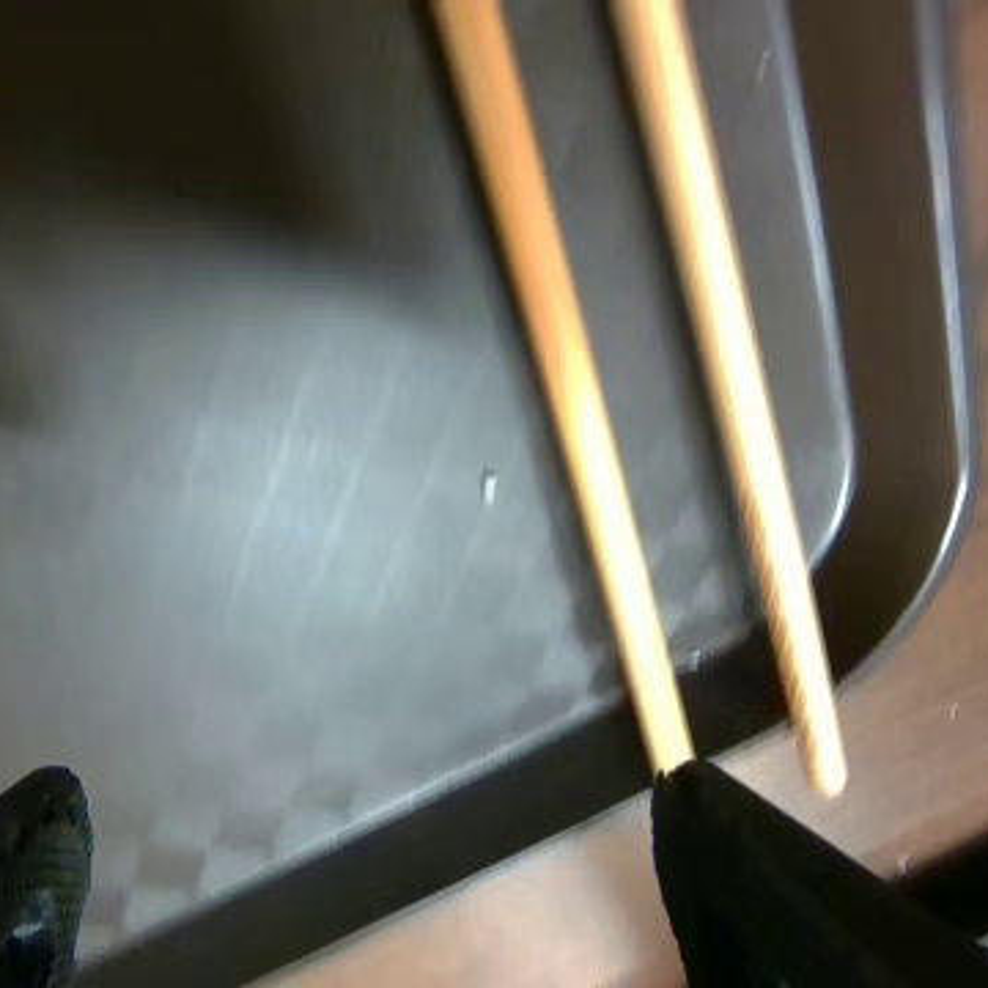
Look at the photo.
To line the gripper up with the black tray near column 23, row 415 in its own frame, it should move 5.0 cm to the left and 2.6 cm up.
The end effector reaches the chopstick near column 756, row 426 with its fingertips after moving 6.4 cm to the right, 1.7 cm up and 6.7 cm forward.
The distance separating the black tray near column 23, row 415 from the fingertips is 7.5 cm.
